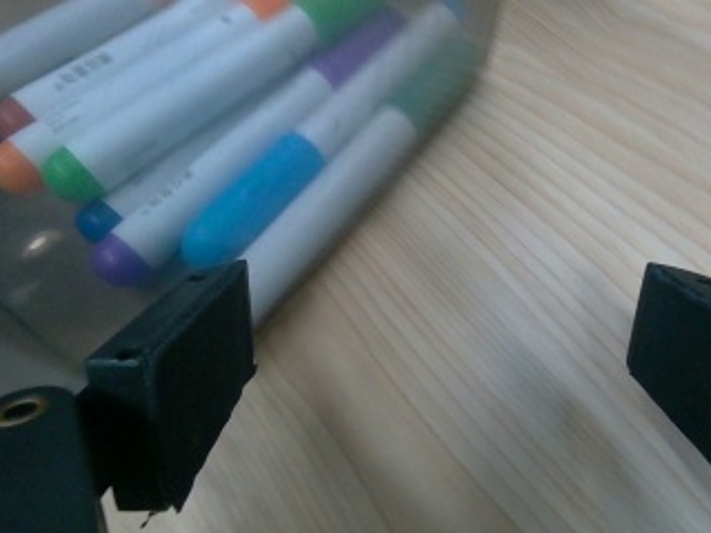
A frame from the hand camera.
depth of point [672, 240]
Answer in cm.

Maybe 13.3 cm.

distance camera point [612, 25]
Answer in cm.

19.2 cm or so.

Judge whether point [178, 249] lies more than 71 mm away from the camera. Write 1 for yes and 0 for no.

1

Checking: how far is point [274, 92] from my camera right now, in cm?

Somewhere near 15.4 cm.

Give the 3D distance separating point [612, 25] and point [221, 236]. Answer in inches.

My estimate is 7.1 in.

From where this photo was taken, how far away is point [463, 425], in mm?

The camera is 114 mm from point [463, 425].

